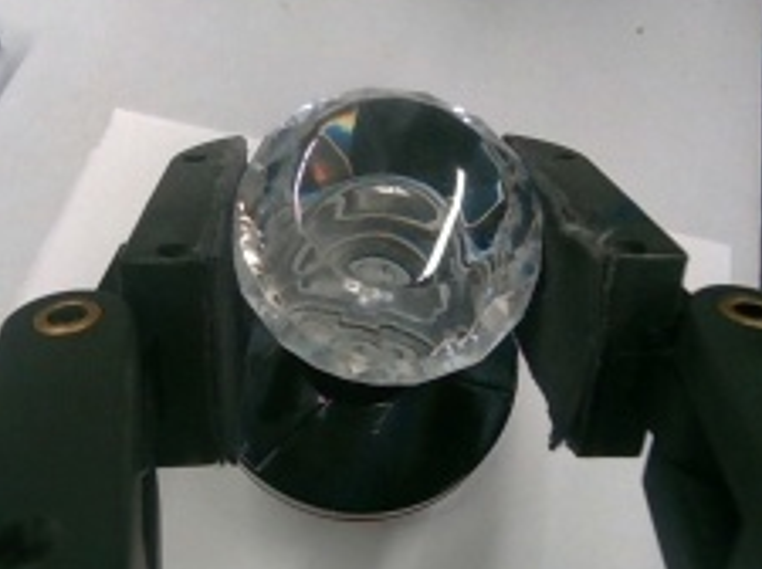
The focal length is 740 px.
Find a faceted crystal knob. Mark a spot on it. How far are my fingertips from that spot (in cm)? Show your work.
Where the fingertips would meet: at (368, 216), depth ≈ 10.8 cm
Faceted crystal knob: at (387, 208), depth ≈ 7.7 cm
Forward = object depth − fingertip depth = 7.7 − 10.8 = -3.1 cm
Right of the fingertips ≈ 0.1 cm
Down from the fingertips ≈ 0.1 cm
Total distance = √(forward² + right² + down²) = √((-3.1)² + 0.1² + 0.1²) = 3.1 cm
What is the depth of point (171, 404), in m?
0.08
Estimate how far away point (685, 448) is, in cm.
6.9
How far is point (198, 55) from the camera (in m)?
0.19
